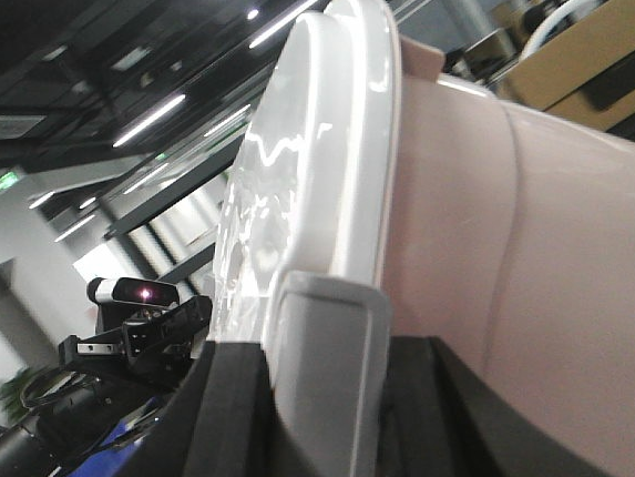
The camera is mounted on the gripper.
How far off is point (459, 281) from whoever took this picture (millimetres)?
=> 123 millimetres.
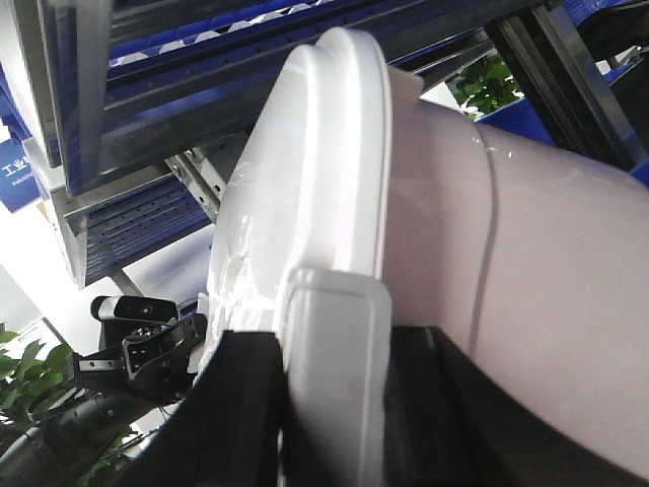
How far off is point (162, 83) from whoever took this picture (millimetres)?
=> 460 millimetres.
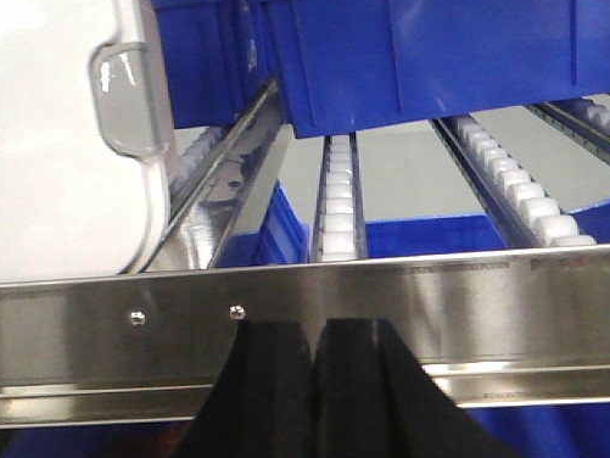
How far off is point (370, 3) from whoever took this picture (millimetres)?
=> 616 millimetres.
